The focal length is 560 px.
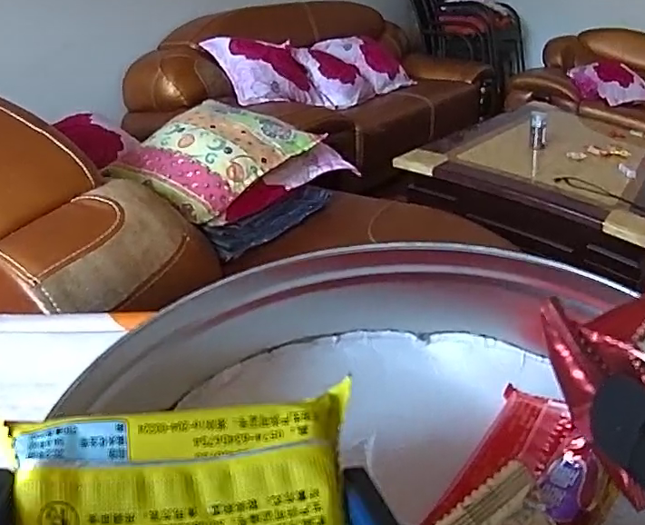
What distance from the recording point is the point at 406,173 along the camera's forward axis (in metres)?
1.598

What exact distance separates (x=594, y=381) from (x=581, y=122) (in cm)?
240.0

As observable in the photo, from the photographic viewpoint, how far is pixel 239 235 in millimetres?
1207

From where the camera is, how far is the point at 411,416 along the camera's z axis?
236 millimetres

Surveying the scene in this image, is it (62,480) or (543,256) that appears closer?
(62,480)

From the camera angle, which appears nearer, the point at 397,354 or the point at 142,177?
the point at 397,354

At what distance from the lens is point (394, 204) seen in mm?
1424

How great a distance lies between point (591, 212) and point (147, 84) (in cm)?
182.7

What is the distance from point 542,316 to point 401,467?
0.099 meters

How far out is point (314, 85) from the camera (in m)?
2.380

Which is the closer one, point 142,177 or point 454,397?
point 454,397

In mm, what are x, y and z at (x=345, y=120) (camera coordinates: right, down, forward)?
(110, -571, 2211)

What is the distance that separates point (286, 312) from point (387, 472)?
3.29 inches

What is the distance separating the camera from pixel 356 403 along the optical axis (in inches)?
9.41

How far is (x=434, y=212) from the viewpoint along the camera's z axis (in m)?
1.391

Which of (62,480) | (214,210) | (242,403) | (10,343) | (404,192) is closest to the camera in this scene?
(62,480)

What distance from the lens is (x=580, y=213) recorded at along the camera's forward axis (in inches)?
51.70

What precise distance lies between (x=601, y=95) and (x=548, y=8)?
112.0cm

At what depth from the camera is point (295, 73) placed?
233.6 cm

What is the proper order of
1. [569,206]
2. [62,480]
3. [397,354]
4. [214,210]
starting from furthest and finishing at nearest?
[569,206]
[214,210]
[397,354]
[62,480]

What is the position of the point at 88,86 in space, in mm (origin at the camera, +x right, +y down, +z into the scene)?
(-987, -809, 2228)

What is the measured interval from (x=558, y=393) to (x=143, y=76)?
238.5 centimetres

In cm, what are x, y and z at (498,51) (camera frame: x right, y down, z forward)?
(129.5, -146.6, 357.2)
